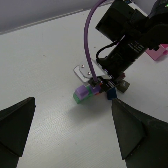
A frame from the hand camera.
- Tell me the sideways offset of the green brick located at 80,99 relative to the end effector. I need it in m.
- Right 0.013 metres
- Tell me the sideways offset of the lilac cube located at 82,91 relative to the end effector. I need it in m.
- Right 0.017 metres
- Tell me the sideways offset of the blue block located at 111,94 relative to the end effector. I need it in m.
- Right 0.119 metres
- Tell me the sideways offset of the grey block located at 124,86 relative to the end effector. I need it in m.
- Right 0.163 metres
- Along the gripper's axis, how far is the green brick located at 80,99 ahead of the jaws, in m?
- 0.148 metres
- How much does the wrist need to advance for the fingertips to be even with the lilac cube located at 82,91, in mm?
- 158 millimetres
